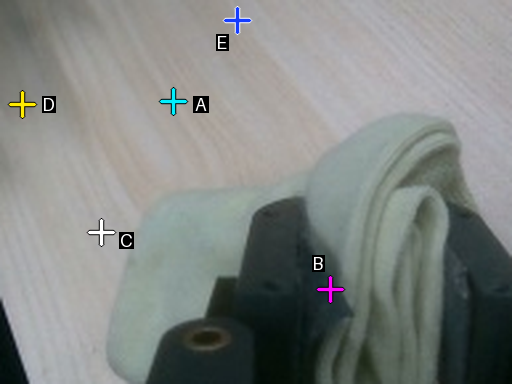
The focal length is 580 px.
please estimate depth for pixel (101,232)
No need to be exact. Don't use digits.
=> Eighteen centimetres.
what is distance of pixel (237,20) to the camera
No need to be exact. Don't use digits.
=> Twenty centimetres.
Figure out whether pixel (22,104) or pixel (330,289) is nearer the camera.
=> Pixel (330,289).
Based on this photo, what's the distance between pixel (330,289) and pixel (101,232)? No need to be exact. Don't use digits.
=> Eleven centimetres.
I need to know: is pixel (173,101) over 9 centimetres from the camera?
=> Yes.
